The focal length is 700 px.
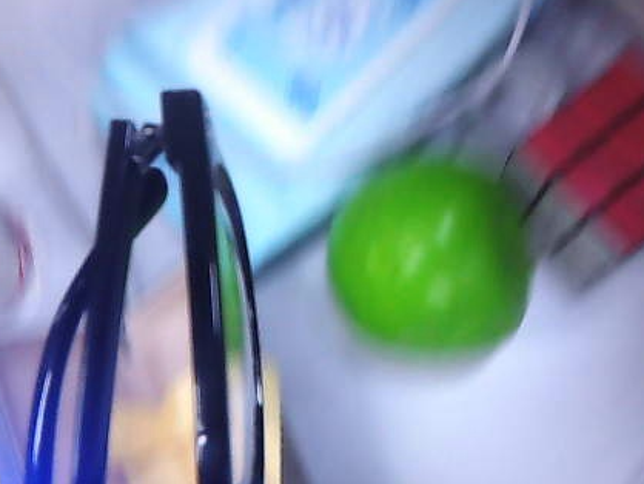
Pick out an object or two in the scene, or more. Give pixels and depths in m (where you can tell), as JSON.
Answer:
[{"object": "temples", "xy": [99, 372]}, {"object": "light blue packet", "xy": [327, 16], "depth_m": 0.305}, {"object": "green ball", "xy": [430, 255], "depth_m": 0.239}, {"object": "glasses", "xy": [207, 372]}]

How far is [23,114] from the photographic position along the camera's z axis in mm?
359

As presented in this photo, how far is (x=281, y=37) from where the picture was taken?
30.5 cm

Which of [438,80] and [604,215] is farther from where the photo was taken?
[438,80]

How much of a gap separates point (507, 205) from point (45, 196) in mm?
223

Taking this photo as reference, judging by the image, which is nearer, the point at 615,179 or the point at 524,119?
the point at 615,179

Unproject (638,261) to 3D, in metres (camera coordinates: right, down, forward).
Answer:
(0.136, 0.008, 0.306)

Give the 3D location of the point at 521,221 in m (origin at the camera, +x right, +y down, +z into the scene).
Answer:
(0.074, -0.008, 0.263)

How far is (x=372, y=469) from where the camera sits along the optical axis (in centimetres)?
29.5

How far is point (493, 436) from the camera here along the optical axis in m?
0.293

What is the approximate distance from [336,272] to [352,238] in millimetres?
15

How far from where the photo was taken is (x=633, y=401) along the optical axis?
0.291 m

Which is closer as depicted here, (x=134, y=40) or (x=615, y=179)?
(x=615, y=179)

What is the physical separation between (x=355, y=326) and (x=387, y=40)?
12.2cm

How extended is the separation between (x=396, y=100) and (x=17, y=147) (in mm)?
195

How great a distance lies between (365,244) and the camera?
0.821 feet

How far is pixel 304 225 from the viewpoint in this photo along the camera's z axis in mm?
290

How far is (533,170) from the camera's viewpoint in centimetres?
26.5
